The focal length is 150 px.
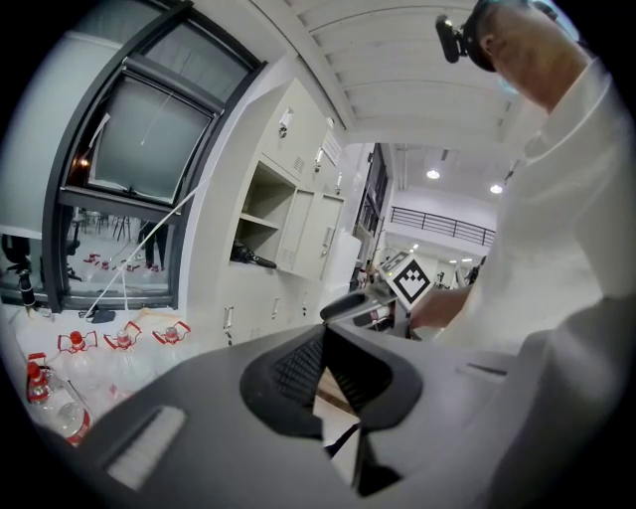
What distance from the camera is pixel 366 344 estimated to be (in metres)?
0.074

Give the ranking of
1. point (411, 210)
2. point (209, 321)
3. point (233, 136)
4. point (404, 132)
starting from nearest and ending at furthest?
1. point (209, 321)
2. point (233, 136)
3. point (404, 132)
4. point (411, 210)

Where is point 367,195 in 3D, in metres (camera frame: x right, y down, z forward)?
(1.264, -1.547, 3.774)

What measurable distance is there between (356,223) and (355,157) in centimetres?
127.5

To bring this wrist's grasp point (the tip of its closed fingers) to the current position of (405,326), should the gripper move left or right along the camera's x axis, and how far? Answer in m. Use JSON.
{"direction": "right", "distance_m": 0.137}

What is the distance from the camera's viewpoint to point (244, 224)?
3.033 ft

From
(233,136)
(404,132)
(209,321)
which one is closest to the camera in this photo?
(209,321)

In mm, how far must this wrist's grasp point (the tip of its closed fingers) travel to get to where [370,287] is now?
185

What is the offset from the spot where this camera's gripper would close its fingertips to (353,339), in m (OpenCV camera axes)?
(0.012, -0.002, -0.029)

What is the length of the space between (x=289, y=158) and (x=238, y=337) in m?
0.875

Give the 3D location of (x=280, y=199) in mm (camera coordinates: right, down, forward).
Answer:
(-215, -294, 780)

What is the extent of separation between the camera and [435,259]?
5.333 metres

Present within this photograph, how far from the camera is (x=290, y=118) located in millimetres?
534

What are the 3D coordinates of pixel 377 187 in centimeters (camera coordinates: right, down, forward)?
(199.9, -230.0, 482.0)

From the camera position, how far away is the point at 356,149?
6.872 feet

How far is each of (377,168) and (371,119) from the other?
3.318 m

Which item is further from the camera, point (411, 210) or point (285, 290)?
point (411, 210)

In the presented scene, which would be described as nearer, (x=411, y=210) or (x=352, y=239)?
(x=352, y=239)

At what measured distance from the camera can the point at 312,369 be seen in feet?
0.286

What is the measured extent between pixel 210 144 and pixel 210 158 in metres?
0.122

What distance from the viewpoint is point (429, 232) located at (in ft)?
18.000

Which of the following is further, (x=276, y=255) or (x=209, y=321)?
(x=276, y=255)

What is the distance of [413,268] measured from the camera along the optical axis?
8.18 inches

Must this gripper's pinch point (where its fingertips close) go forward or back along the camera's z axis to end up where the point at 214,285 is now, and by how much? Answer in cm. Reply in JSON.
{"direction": "forward", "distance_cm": 39.0}

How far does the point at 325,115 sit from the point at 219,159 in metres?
1.324

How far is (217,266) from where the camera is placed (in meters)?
0.499

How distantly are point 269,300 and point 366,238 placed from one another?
2.729m
